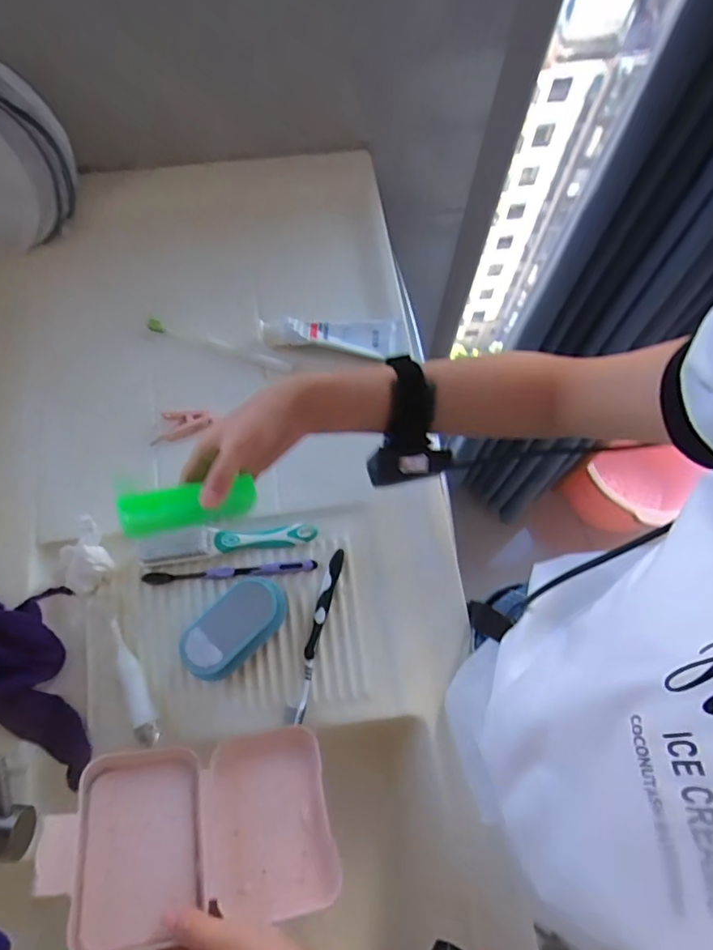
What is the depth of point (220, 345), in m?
0.60
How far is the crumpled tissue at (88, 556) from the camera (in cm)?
53.5
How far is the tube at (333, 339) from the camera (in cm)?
60.6
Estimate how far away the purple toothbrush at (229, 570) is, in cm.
54.2
